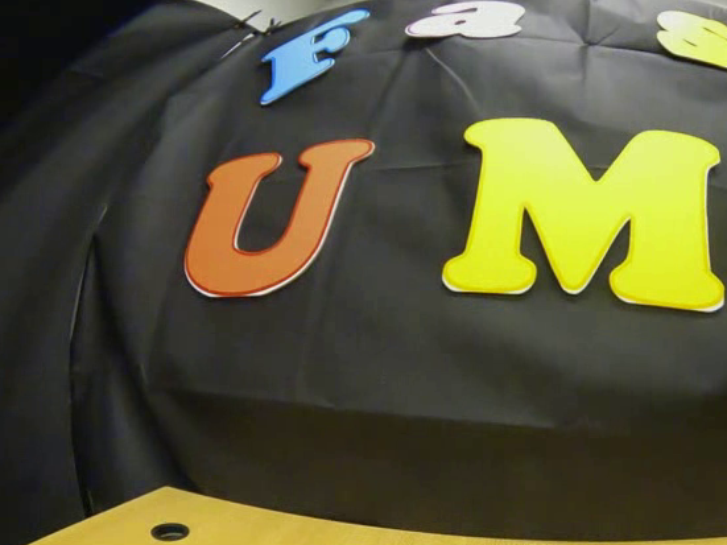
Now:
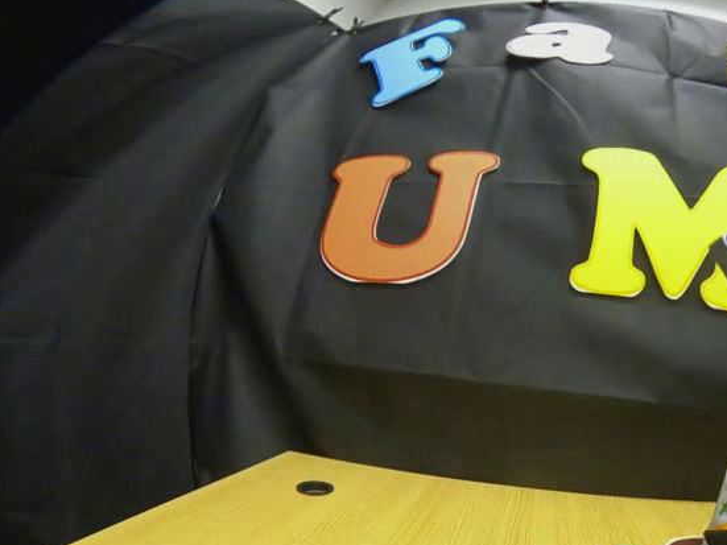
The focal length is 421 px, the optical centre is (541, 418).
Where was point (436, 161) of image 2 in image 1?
[307, 154]
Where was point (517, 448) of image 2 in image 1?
[389, 485]
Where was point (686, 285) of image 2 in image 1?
[590, 275]
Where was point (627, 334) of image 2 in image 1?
[515, 341]
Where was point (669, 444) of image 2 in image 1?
[577, 476]
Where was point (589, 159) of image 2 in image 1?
[473, 133]
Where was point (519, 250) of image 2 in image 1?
[386, 246]
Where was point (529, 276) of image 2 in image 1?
[397, 276]
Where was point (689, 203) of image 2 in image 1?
[594, 175]
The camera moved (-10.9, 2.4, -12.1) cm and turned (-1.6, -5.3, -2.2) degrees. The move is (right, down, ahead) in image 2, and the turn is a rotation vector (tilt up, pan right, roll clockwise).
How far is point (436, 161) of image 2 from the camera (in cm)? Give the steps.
Match in image 1: (307, 154)
Lens distortion: too large to triangulate
Depth by eye ~ 56.5 cm
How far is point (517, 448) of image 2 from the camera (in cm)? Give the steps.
Match in image 1: (389, 485)
Lens distortion: too large to triangulate
Depth by eye ~ 63.4 cm
